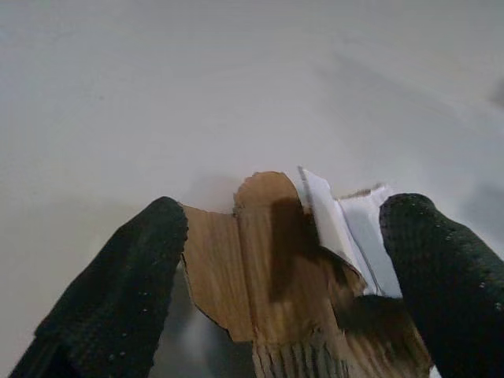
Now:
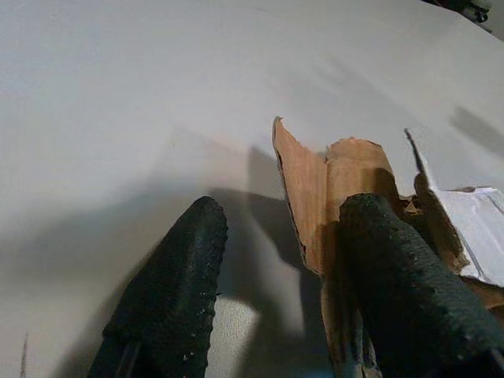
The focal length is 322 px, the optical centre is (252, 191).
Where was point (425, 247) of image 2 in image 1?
on the gripper
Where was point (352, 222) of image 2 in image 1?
on the gripper
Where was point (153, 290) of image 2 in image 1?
on the gripper
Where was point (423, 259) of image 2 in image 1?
on the gripper
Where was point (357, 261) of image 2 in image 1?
on the gripper
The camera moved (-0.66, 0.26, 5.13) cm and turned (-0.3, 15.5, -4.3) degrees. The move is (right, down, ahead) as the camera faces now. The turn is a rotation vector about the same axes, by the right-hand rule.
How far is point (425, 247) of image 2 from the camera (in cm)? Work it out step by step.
Same point in image 1: it moves with the camera, so can't triangulate
Depth by eye: about 6.8 cm
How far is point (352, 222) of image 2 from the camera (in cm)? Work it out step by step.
Same point in image 1: it moves with the camera, so can't triangulate
Depth by eye: about 8.9 cm
